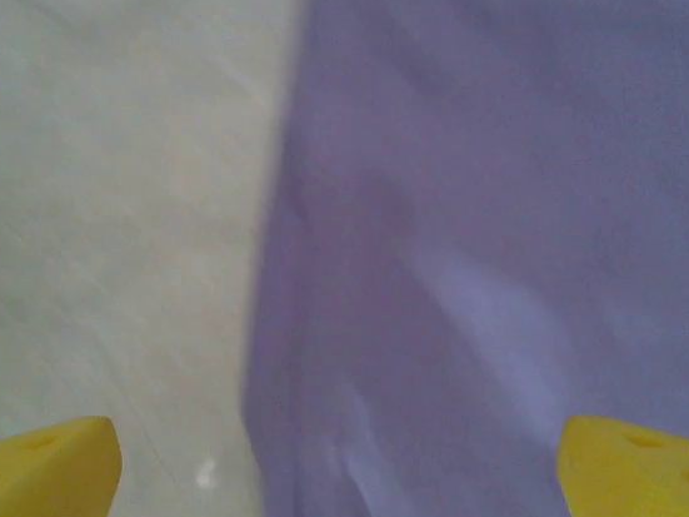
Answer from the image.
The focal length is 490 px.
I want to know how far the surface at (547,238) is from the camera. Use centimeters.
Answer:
Around 21.9 centimeters.
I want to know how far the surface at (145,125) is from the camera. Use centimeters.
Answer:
Around 22.4 centimeters.
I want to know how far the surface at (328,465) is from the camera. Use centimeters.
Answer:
Around 23.3 centimeters.
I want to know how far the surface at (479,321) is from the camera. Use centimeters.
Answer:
Around 22.4 centimeters.
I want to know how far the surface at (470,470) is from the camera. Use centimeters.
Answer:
Around 23.0 centimeters.
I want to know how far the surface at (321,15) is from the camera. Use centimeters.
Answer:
Around 21.6 centimeters.
